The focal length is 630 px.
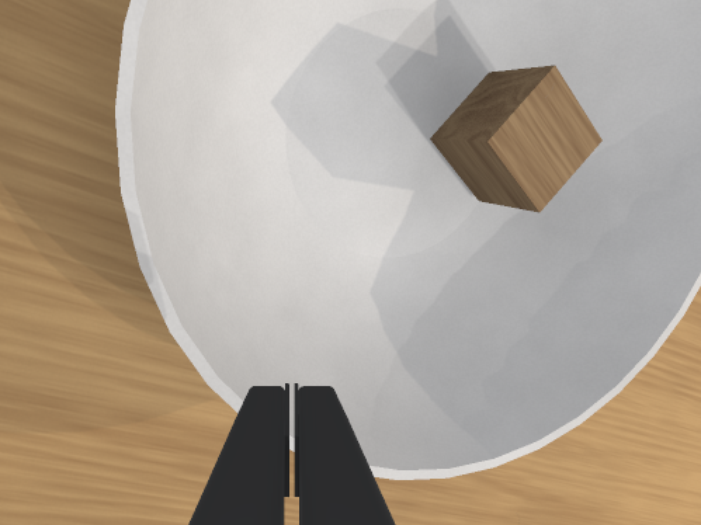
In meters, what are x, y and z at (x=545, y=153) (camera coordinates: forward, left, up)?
(0.194, -0.057, 0.032)

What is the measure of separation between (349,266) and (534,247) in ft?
0.223

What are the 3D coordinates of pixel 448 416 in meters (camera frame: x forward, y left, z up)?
(0.198, -0.030, -0.048)

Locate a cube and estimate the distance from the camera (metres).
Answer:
(517, 138), 0.189 metres

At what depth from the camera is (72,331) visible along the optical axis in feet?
0.588

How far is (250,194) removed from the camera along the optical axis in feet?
0.613

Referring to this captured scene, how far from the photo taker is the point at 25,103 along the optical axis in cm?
16.3

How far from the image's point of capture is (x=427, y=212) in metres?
0.219

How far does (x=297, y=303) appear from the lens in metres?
0.194

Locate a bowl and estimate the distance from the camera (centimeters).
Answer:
[351, 191], 20.5 centimeters

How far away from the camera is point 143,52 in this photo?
0.423 ft

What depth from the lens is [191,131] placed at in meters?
0.162

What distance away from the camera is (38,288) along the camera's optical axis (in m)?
0.173
